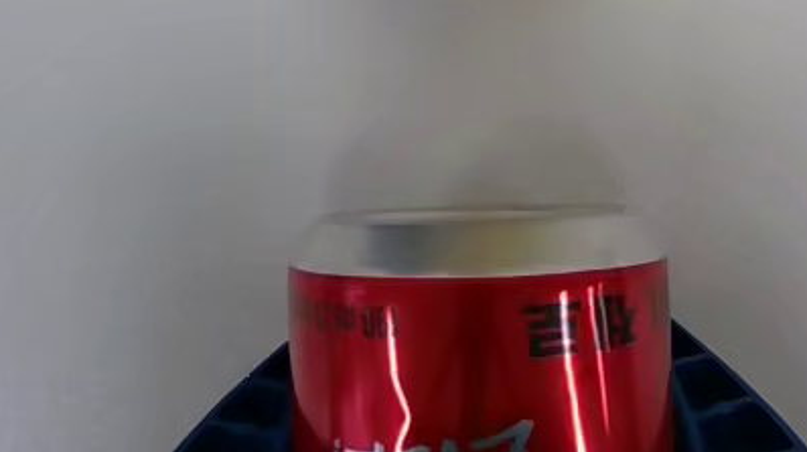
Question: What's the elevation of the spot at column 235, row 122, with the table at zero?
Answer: 0.000 m

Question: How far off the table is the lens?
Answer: 0.142 m

